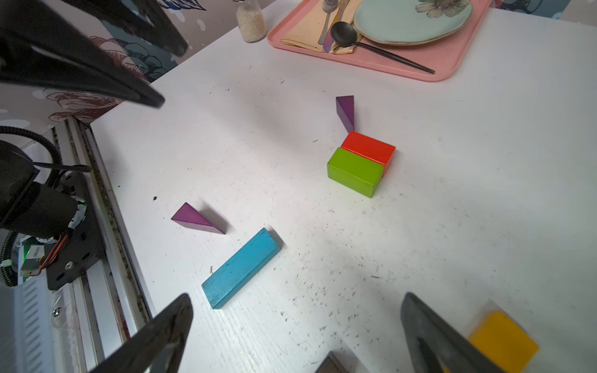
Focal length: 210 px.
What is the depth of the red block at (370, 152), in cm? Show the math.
Physical size ≈ 6.1 cm
Endpoints: (345, 139), (390, 162)
Apparent size = √((390 - 345)² + (162 - 139)²) = 51 px
Distance = focal length · physical size / apparent size = 210 · 6.1 / 51 = 25.1 cm
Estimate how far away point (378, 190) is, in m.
0.259
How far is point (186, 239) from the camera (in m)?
0.280
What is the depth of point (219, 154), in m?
0.343
